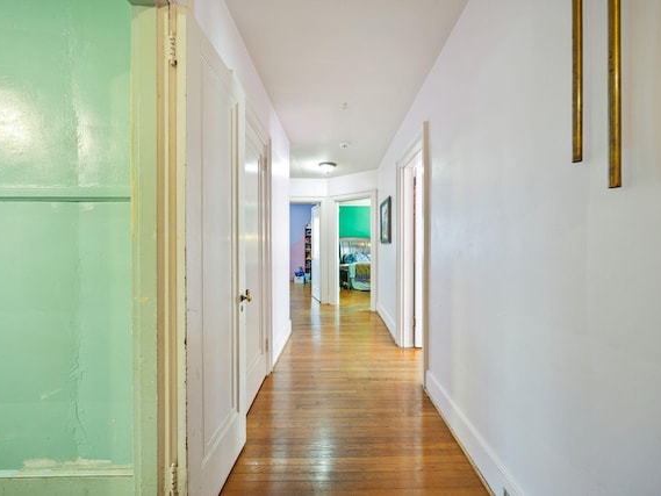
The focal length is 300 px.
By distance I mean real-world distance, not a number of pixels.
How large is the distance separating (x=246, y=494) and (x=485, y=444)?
1175 millimetres

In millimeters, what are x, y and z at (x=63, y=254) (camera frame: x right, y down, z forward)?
(-1143, 30, 1321)

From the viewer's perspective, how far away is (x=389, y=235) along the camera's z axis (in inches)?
162

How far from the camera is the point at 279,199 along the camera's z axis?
329 cm

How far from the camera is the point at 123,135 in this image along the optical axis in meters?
1.29

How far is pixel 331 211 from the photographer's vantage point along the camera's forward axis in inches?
230

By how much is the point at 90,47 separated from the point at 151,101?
21.1 inches

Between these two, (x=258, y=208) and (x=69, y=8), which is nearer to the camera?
(x=69, y=8)

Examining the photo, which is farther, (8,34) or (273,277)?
(273,277)

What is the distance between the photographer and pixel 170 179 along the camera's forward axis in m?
1.11

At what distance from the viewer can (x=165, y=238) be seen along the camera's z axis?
3.62 ft

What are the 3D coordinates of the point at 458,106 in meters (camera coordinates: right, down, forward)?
(0.79, -0.87, 1.82)

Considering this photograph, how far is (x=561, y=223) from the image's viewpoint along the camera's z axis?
38.2 inches

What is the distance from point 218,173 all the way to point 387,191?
325 centimetres

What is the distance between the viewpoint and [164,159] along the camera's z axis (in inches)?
43.4

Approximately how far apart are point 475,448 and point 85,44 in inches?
103

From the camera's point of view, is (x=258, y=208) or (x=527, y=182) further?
(x=258, y=208)

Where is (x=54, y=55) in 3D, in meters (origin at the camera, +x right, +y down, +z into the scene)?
(-1.18, -0.82, 1.31)

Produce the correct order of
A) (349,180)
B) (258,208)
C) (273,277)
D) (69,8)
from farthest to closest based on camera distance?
(349,180), (273,277), (258,208), (69,8)

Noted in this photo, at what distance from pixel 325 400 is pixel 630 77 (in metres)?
2.34

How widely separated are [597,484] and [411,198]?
116 inches

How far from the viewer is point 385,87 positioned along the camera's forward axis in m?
2.56

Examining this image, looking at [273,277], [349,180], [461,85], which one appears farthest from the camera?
[349,180]
